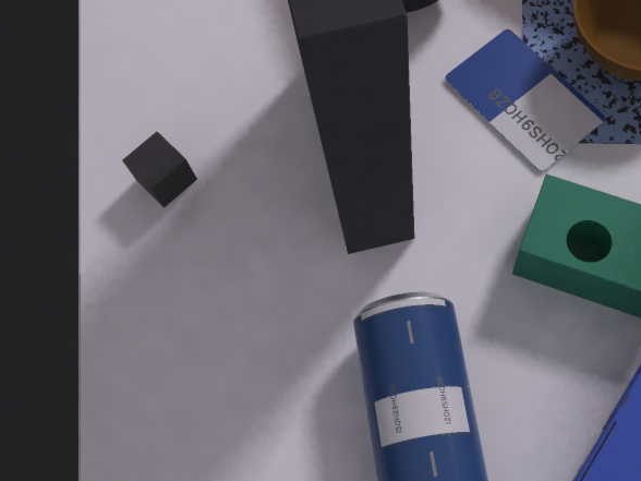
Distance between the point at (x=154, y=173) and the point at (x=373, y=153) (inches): 6.3 in
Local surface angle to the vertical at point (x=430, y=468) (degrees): 88 deg
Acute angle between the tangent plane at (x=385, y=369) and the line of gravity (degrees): 58 deg
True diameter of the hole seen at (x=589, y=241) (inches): 0.9 in
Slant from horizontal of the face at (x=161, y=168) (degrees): 0 deg
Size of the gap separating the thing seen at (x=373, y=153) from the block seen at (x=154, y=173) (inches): 3.0 in
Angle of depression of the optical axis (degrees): 67 deg
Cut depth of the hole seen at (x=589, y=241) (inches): 1.1 in
